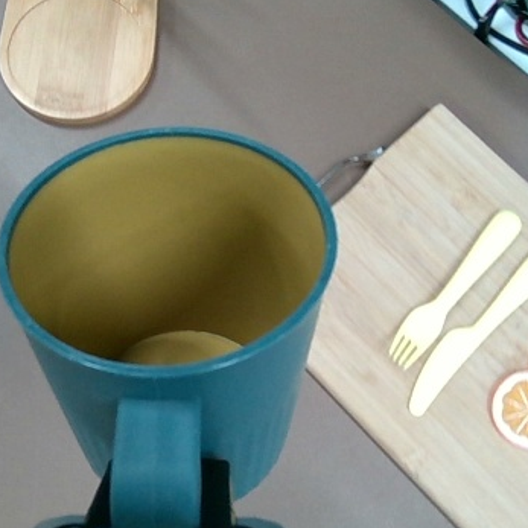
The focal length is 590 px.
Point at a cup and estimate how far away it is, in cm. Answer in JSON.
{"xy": [166, 256], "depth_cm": 20.6}
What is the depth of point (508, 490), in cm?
42.8
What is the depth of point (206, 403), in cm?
14.0
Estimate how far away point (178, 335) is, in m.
0.236
